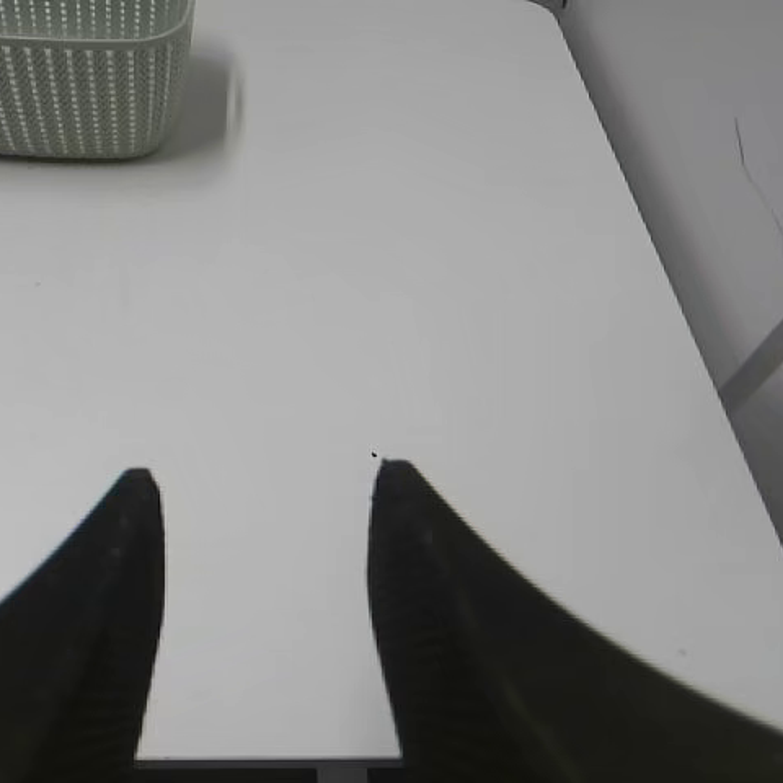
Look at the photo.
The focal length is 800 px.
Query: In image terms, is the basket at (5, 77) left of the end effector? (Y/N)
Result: Y.
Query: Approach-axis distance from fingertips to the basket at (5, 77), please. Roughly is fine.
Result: Approx. 0.38 meters.
